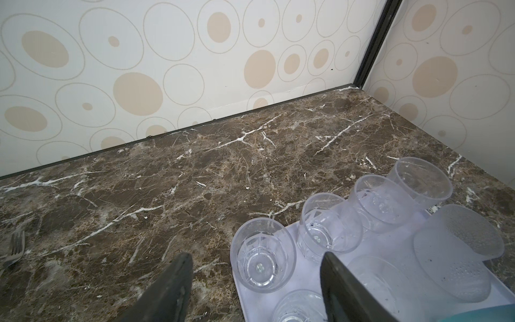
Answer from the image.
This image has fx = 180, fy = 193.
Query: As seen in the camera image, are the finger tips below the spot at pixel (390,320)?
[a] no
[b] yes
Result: a
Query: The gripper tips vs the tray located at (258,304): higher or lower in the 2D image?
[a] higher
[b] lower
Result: a
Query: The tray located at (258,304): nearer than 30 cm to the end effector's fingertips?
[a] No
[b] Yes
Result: b
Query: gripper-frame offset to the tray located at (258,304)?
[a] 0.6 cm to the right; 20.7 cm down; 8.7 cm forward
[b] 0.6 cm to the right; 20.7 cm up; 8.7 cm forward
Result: a
